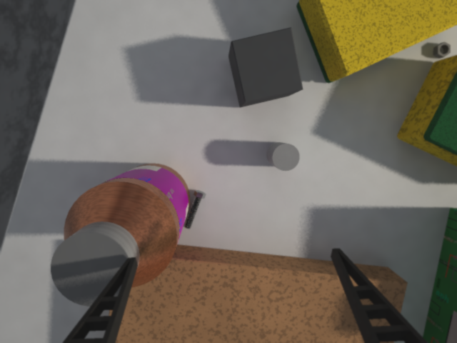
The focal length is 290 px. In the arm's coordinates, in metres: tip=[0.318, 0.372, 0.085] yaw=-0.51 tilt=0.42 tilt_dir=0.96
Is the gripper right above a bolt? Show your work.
Bolt: pixel (194, 207)
Spot straight below the gripper: (223, 191)
Offset right in the picture ≈ -0.023 m
Offset up in the picture ≈ -0.010 m
Picture right, in the arm's axes = (cos(yaw), sin(yaw)) = (cos(-0.51), sin(-0.51)) = (0.873, -0.488)
Picture up, in the arm's axes = (-sin(yaw), cos(yaw)) = (0.488, 0.873)
Move = offset right × picture right + offset up × picture up = -0.023 × (0.873, -0.488) + (-0.010) × (0.488, 0.873) = (-0.025, 0.002) m
Goal = tip + move = (0.318, 0.372) + (-0.025, 0.002) = (0.293, 0.374) m
Length of the move = √((-0.025)² + 0.002²) = 0.025 m
Lined up (within 0.02 m)? 0.025 ≥ 0.02, so no
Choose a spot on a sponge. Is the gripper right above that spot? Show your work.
Sponge: pixel (369, 29)
Spot straight below the gripper: (223, 191)
Offset right in the picture ≈ 0.096 m
Offset up in the picture ≈ 0.107 m
Picture right, in the arm's axes = (cos(yaw), sin(yaw)) = (cos(-0.51), sin(-0.51)) = (0.873, -0.488)
Picture up, in the arm's axes = (-sin(yaw), cos(yaw)) = (0.488, 0.873)
Move = offset right × picture right + offset up × picture up = 0.096 × (0.873, -0.488) + 0.107 × (0.488, 0.873) = (0.136, 0.047) m
Goal = tip + move = (0.318, 0.372) + (0.136, 0.047) = (0.454, 0.419) m
Length of the move = √(0.136² + 0.047²) = 0.144 m
Lined up (within 0.02 m)? 0.144 ≥ 0.02, so no
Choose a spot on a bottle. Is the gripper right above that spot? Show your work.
Bottle: pixel (121, 231)
Spot straight below the gripper: (223, 191)
Offset right in the picture ≈ -0.045 m
Offset up in the picture ≈ 0.008 m, after correcting for the viewing angle (in raw pixels, the point is below the landing spot)
Picture right, in the arm's axes = (cos(yaw), sin(yaw)) = (cos(-0.51), sin(-0.51)) = (0.873, -0.488)
Picture up, in the arm's axes = (-sin(yaw), cos(yaw)) = (0.488, 0.873)
Move = offset right × picture right + offset up × picture up = -0.045 × (0.873, -0.488) + 0.008 × (0.488, 0.873) = (-0.035, 0.029) m
Goal = tip + move = (0.318, 0.372) + (-0.035, 0.029) = (0.283, 0.401) m
Length of the move = √((-0.035)² + 0.029²) = 0.045 m
Lined up (within 0.02 m)? 0.045 ≥ 0.02, so no
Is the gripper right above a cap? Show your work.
Cap: pixel (283, 156)
Spot straight below the gripper: (223, 191)
Offset right in the picture ≈ 0.042 m
Offset up in the picture ≈ 0.028 m
Picture right, in the arm's axes = (cos(yaw), sin(yaw)) = (cos(-0.51), sin(-0.51)) = (0.873, -0.488)
Picture up, in the arm's axes = (-sin(yaw), cos(yaw)) = (0.488, 0.873)
Move = offset right × picture right + offset up × picture up = 0.042 × (0.873, -0.488) + 0.028 × (0.488, 0.873) = (0.050, 0.004) m
Goal = tip + move = (0.318, 0.372) + (0.050, 0.004) = (0.368, 0.376) m
Length of the move = √(0.050² + 0.004²) = 0.050 m
Lined up (within 0.02 m)? 0.050 ≥ 0.02, so no
